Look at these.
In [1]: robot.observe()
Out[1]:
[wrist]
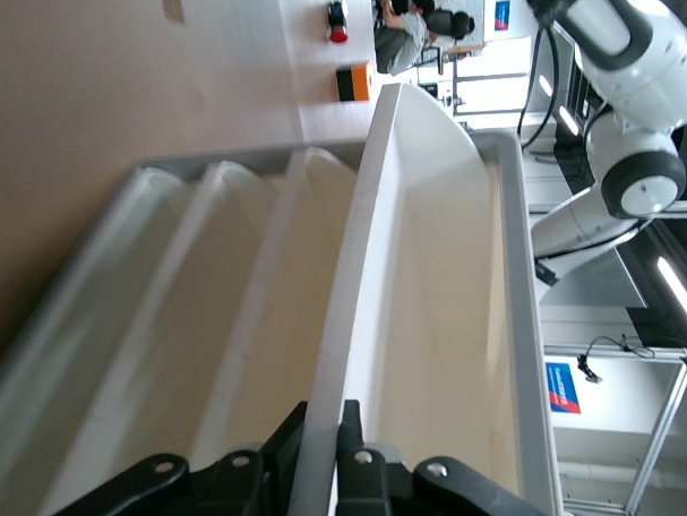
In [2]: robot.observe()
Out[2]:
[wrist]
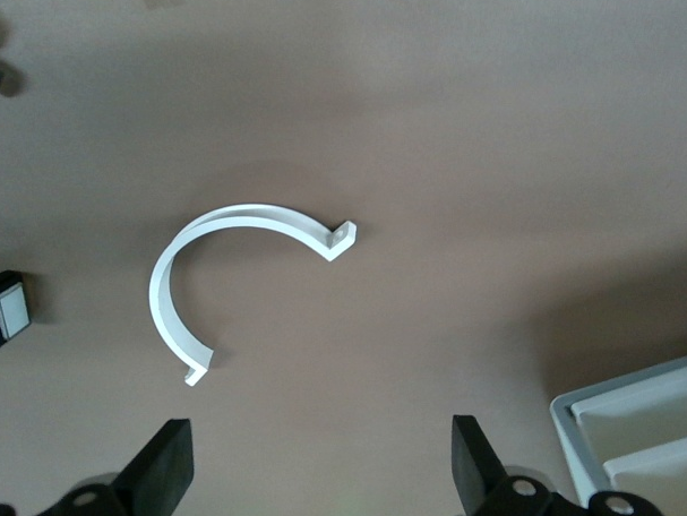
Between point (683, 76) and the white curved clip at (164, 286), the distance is 39.1 cm.
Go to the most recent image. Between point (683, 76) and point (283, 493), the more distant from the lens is point (283, 493).
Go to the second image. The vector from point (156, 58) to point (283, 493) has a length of 44.5 cm.
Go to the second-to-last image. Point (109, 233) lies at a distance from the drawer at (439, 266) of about 22.9 cm.
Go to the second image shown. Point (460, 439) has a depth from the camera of 13.5 cm.
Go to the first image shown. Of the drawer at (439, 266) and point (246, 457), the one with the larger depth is the drawer at (439, 266).
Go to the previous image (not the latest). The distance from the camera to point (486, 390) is 29.5 cm.
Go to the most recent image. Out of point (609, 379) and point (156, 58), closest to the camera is point (156, 58).
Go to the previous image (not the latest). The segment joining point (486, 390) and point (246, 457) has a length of 22.0 cm.
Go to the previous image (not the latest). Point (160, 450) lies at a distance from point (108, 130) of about 22.8 cm.
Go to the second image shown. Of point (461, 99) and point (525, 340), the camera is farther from point (525, 340).
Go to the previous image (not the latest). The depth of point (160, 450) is 23.5 cm.
